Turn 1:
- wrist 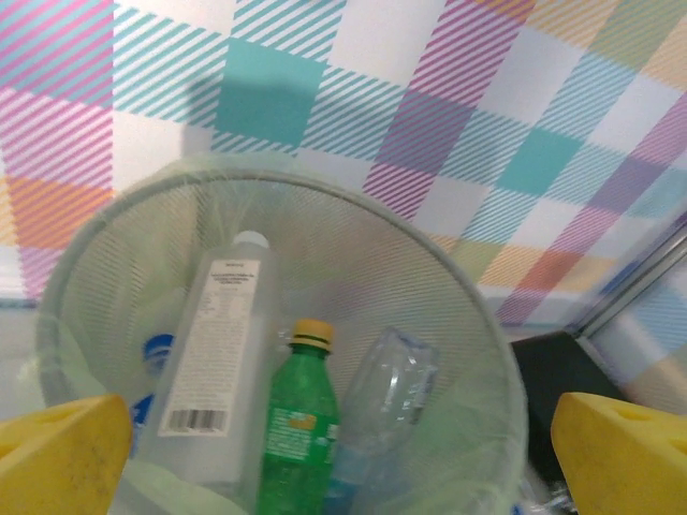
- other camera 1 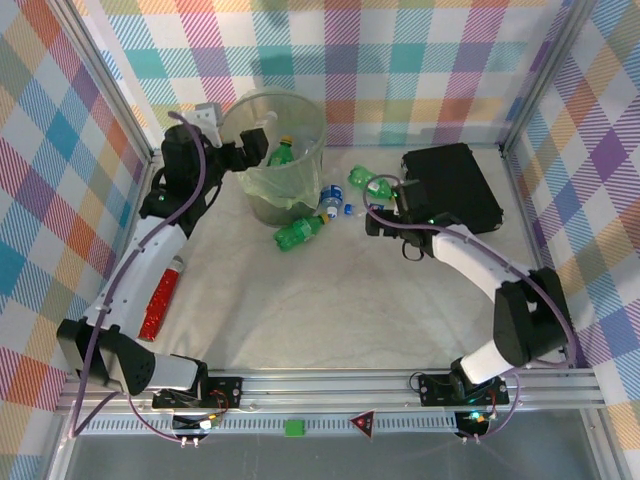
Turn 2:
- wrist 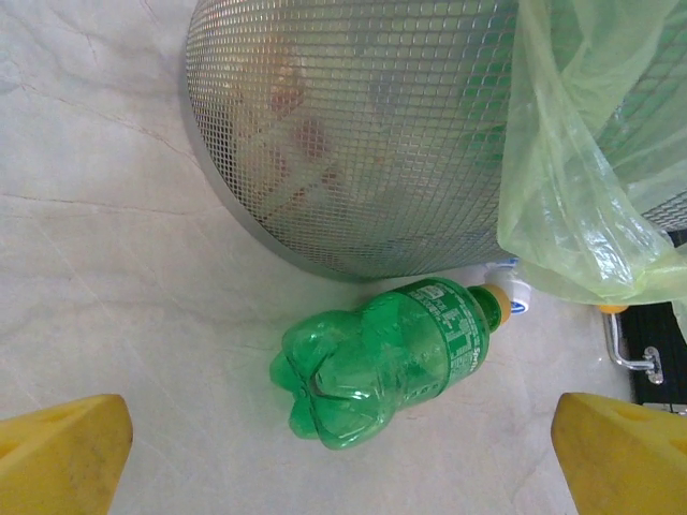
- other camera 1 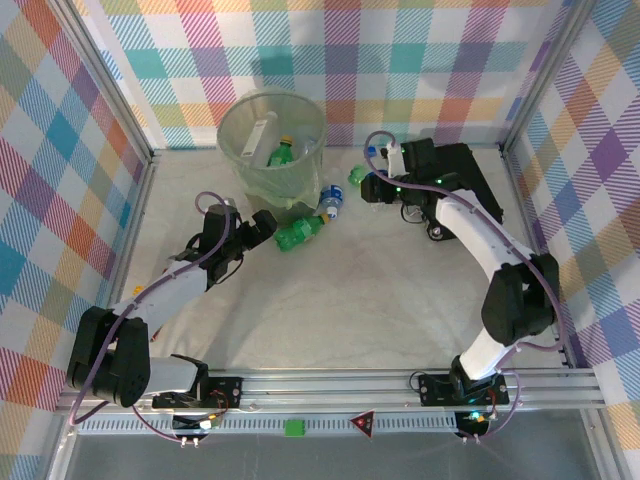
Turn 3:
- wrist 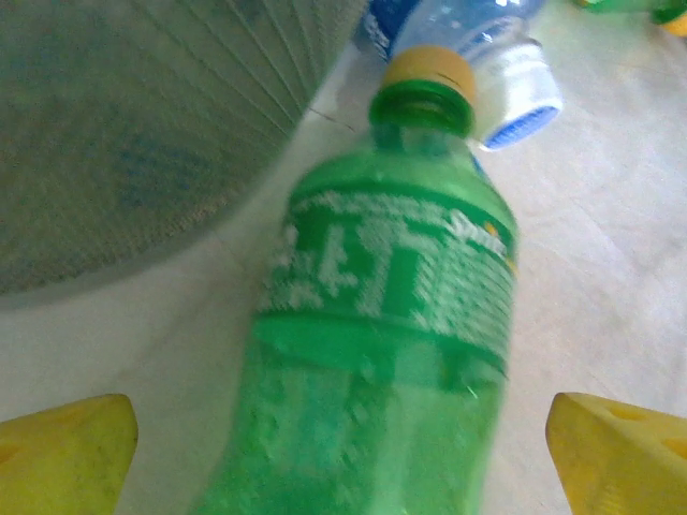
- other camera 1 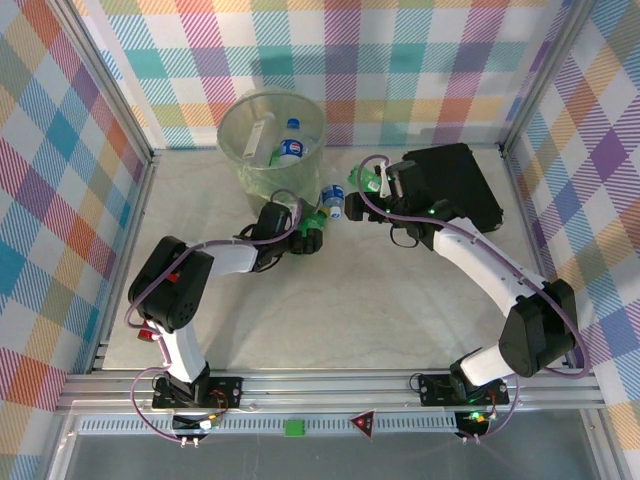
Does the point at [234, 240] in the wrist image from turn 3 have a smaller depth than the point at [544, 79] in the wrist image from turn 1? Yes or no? Yes
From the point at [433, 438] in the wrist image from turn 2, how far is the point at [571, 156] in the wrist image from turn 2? 21.8 cm
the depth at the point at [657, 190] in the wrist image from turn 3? 20.9 cm
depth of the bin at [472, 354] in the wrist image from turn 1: 28.9 cm
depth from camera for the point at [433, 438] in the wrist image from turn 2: 27.0 cm
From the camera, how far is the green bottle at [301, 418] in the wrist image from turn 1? 26.4 cm
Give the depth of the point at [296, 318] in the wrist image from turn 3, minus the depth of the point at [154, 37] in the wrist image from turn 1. -26.5 cm
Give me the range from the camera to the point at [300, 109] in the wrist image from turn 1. 41.2 cm
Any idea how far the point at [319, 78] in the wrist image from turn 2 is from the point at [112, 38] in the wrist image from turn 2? 13.5 cm
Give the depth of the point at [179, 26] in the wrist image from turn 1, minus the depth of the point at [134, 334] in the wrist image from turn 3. 22.2 cm
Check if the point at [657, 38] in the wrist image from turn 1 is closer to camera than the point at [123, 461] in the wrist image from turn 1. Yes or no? No
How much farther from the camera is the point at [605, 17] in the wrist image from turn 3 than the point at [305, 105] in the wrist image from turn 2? 9.1 cm
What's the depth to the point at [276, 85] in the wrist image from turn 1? 39.0 cm
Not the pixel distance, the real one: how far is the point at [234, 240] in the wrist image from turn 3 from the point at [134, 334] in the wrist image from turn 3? 3.9 cm
